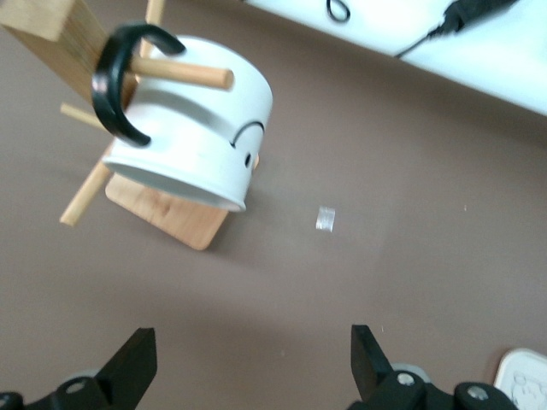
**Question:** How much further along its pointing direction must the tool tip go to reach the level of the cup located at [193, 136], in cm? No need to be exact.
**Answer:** 3

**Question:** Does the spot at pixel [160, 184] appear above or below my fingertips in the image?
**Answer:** Above

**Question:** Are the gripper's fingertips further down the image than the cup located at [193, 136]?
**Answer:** Yes

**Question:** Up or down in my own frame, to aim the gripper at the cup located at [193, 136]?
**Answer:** up

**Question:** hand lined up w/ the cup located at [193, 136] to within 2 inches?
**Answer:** No

